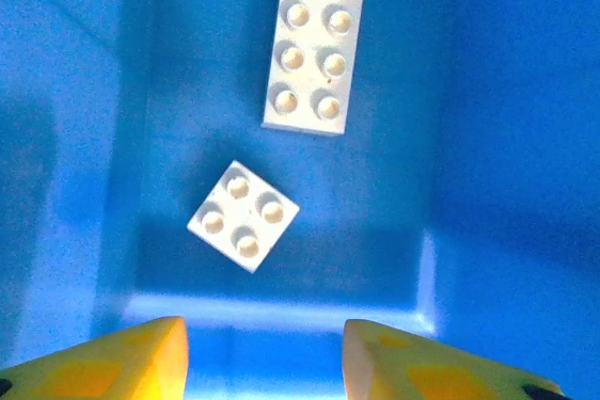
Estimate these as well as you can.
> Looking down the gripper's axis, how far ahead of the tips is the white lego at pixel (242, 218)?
2.8 in
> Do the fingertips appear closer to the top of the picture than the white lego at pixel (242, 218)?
no
